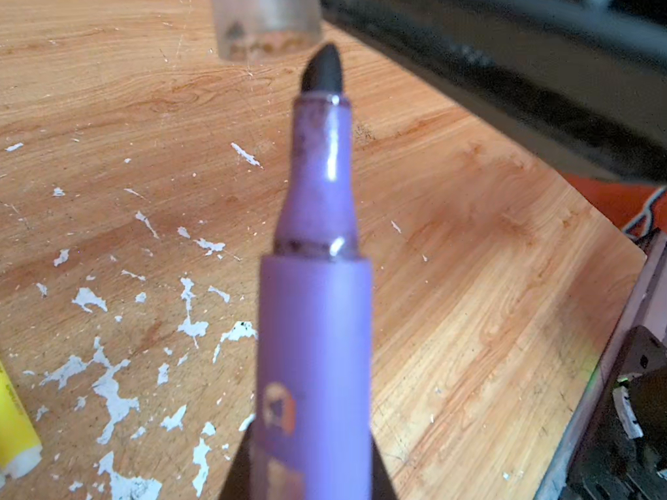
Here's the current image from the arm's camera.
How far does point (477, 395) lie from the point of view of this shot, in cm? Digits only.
33
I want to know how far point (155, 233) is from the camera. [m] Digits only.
0.28
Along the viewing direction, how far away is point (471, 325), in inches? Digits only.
14
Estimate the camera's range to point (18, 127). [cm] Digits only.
27
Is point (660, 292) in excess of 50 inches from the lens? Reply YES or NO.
NO
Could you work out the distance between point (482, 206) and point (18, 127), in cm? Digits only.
40
